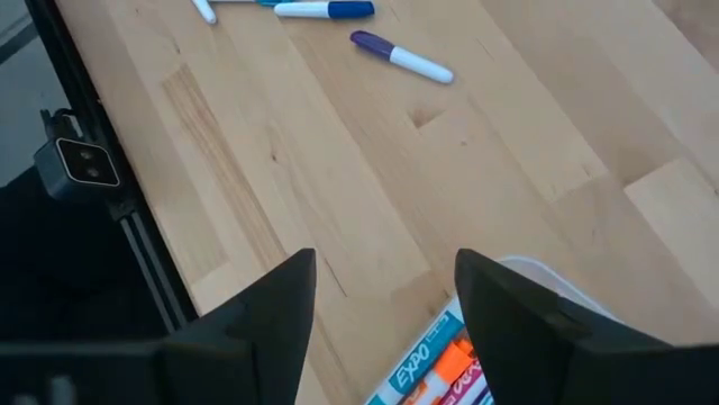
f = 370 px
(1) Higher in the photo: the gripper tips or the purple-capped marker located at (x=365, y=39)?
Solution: The purple-capped marker located at (x=365, y=39).
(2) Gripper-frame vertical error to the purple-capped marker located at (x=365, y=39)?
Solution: Up: 0.073 meters.
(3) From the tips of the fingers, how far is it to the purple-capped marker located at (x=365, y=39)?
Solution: Around 0.232 meters.
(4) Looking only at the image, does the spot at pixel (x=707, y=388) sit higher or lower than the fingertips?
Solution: Lower.
